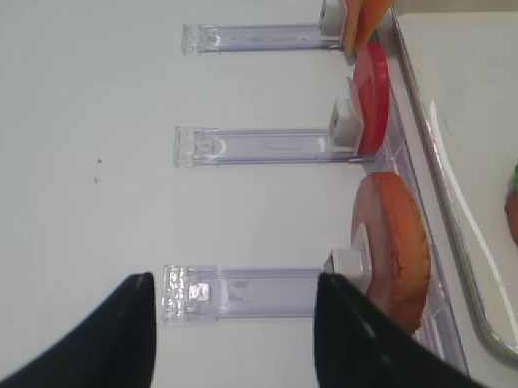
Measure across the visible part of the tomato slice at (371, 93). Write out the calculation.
Actual size ≈ 7.7 cm
Edge pixels: (368, 46), (375, 153)
Size in the image = √((375 - 368)² + (153 - 46)²) = 107 px
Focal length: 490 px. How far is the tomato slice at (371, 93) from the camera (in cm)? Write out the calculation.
Distance = focal length × actual size / size in the image = 490 × 7.7 / 107 = 35.3 cm
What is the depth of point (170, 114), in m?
0.43
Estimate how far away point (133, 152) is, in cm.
40.4
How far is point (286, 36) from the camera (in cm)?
48.4
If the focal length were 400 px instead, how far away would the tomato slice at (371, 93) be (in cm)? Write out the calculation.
Distance = focal length × actual size / size in the image = 400 × 7.7 / 107 = 28.8 cm
